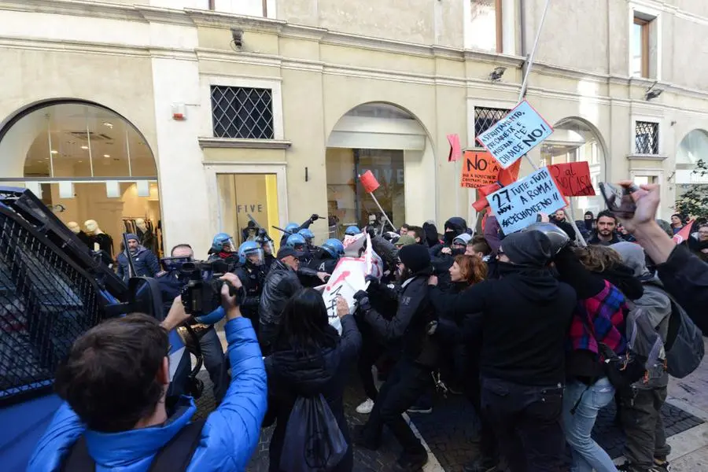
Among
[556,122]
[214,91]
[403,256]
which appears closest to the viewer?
[403,256]

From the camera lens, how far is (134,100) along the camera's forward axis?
8.49 meters

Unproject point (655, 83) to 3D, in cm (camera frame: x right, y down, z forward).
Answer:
(1181, -596, 1477)

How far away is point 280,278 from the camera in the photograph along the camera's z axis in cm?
362

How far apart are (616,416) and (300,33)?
32.4 feet

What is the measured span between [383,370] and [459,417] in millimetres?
1034

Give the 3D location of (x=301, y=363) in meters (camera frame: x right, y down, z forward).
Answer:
(-0.30, 0.73, 2.14)

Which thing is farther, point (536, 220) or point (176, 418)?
point (536, 220)

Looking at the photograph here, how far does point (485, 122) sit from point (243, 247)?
9883 mm

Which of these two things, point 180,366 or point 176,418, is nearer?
point 176,418

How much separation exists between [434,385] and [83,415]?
3392mm

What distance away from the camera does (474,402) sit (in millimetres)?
3375

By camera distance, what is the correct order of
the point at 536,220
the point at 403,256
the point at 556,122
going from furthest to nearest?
the point at 556,122, the point at 536,220, the point at 403,256

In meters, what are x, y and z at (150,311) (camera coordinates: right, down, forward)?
(-1.23, 0.46, 2.29)

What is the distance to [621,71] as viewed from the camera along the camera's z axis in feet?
46.5

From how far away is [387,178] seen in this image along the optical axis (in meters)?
12.9

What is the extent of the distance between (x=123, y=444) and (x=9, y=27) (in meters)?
10.4

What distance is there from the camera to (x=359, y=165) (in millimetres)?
12547

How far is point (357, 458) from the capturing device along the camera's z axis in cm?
329

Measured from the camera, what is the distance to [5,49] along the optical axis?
7.62 meters

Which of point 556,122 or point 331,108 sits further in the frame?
point 556,122

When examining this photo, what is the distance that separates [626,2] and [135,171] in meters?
17.5

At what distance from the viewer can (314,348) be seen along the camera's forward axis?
2.19 metres
